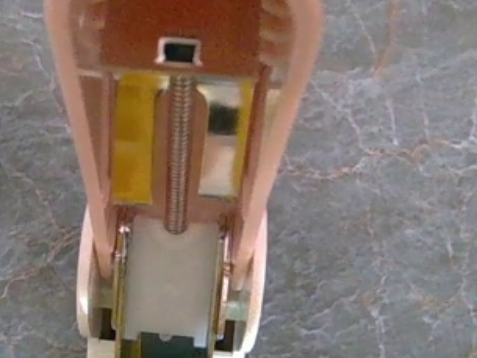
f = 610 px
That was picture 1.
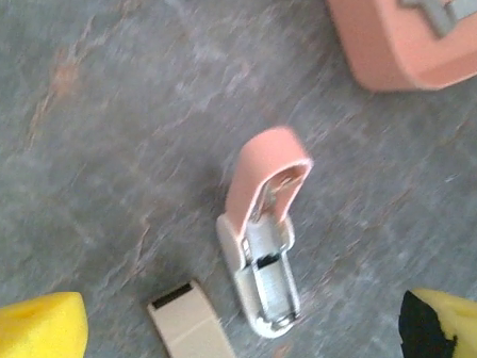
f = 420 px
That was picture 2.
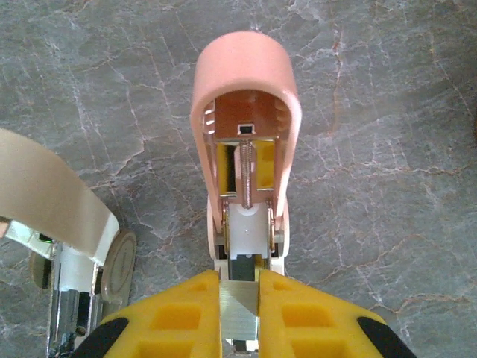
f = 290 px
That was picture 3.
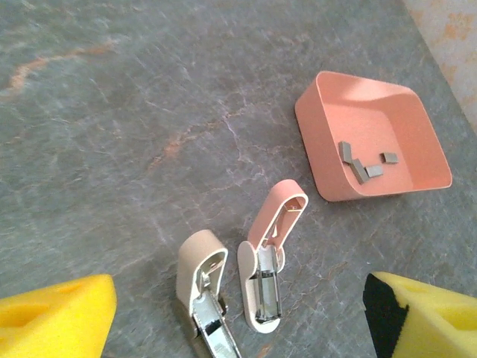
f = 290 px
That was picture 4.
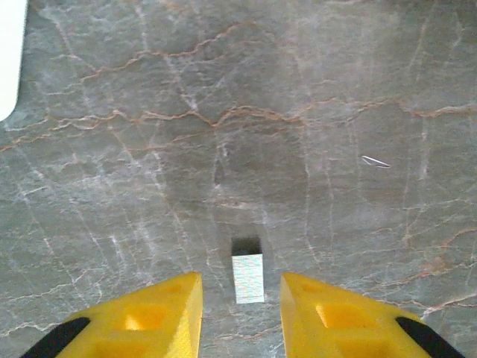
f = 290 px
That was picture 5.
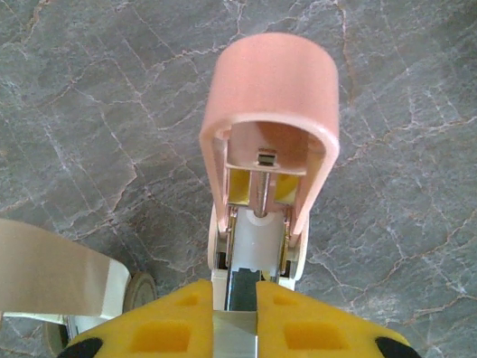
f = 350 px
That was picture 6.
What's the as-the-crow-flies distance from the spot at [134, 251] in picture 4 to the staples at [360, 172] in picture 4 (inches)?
About 9.7in
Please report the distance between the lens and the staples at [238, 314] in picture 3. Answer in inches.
About 3.8in
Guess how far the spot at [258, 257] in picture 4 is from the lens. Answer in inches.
About 8.4in
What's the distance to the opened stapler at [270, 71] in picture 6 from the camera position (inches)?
About 2.0in
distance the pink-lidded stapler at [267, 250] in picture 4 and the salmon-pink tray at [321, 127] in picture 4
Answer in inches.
About 5.1in
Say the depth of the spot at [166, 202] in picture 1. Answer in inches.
About 3.3in
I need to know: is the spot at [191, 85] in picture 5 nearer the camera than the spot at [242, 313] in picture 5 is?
Yes
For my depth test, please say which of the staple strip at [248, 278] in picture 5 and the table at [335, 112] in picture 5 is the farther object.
The staple strip
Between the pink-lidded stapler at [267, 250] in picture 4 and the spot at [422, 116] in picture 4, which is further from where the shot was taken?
The spot at [422, 116] in picture 4
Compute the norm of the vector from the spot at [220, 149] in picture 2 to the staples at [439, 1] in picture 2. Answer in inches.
About 6.3in
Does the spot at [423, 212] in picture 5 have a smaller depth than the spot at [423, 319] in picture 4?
No
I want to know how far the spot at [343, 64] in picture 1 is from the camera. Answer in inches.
About 4.4in
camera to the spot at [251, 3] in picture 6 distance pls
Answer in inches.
About 4.5in
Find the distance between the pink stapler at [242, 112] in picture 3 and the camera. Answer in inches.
About 2.5in
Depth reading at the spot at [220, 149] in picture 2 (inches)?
About 8.0in
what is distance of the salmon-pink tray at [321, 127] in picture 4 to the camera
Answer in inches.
About 10.8in
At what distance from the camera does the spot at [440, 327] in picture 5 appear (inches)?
About 5.8in
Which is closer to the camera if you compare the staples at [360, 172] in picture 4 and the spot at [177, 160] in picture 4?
The spot at [177, 160] in picture 4
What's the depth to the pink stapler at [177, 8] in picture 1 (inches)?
About 2.2in
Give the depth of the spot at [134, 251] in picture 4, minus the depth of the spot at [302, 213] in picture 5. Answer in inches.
3.2in
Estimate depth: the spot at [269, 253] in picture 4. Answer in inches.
About 8.6in
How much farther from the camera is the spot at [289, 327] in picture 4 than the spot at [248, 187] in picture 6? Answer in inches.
5.5in
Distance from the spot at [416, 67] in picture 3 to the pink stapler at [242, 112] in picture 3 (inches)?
About 3.7in
